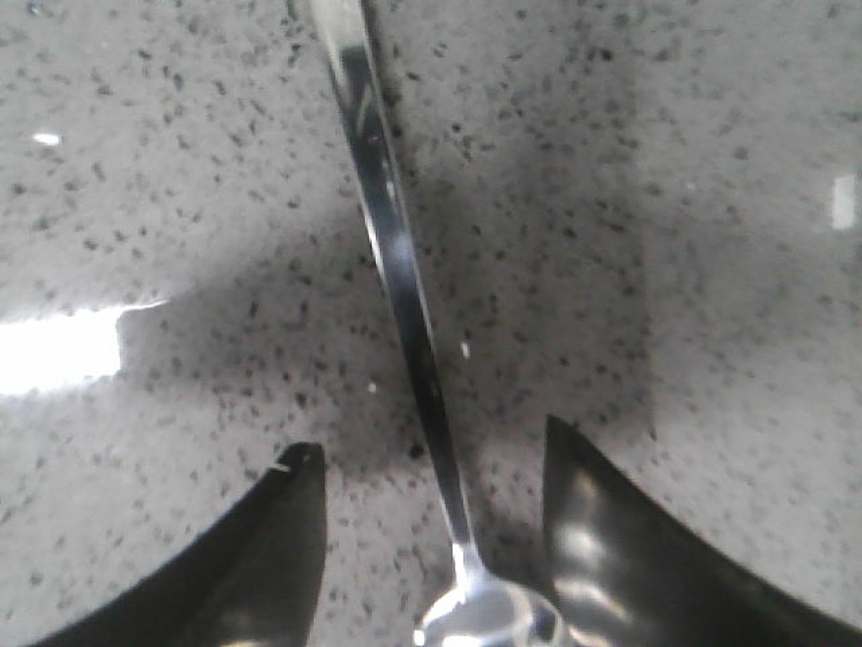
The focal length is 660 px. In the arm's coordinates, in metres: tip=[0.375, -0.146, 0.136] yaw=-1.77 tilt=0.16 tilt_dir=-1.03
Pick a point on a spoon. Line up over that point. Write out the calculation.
Spoon: at (486, 612)
Where the gripper would land: (429, 433)
Error right in the image ≈ 0.010 m
Error up in the image ≈ -0.042 m
Image right, in the arm's axes = (cos(yaw), sin(yaw)) = (cos(-1.77), sin(-1.77)) = (-0.198, -0.980)
Image up, in the arm's axes = (-sin(yaw), cos(yaw)) = (0.980, -0.198)
Move = error right * image right + error up * image up = 0.010 * (-0.198, -0.980) + (-0.042) * (0.980, -0.198) = (-0.043, -0.001) m
Target = tip + move = (0.375, -0.146) + (-0.043, -0.001) = (0.332, -0.147) m
Distance to move = sqrt((-0.043)^2 + (-0.001)^2) = 0.043 m
Lined up before the move (within 0.02 m)? 0.043 >= 0.02, so no
